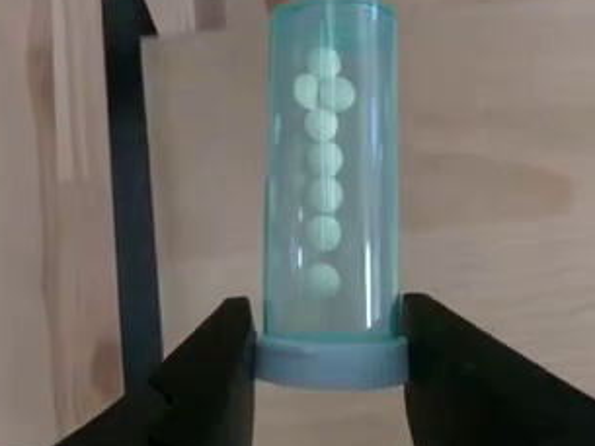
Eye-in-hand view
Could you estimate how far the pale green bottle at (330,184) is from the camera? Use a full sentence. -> The distance from the camera to the pale green bottle at (330,184) is 10.4 centimetres.
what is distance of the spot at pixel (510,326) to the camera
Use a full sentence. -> In camera coordinates, the spot at pixel (510,326) has a depth of 20.3 centimetres.
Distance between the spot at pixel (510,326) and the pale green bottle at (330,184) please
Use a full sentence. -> In the real scene, the spot at pixel (510,326) and the pale green bottle at (330,184) are separated by 12.3 centimetres, point to point.
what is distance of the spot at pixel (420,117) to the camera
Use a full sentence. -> The spot at pixel (420,117) has a depth from the camera of 21.6 centimetres.
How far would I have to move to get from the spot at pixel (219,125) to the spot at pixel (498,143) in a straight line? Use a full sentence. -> Taking depth into account, the spot at pixel (219,125) and the spot at pixel (498,143) are 9.4 centimetres apart.
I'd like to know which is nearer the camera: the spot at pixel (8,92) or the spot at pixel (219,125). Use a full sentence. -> In the depth comparison of the spot at pixel (8,92) and the spot at pixel (219,125), the closer one is the spot at pixel (219,125).
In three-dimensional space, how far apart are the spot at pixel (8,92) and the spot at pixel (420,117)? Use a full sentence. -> From the spot at pixel (8,92) to the spot at pixel (420,117) it is 26.9 centimetres.
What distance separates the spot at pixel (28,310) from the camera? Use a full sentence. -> The image puts the spot at pixel (28,310) at a depth of 34.5 centimetres.
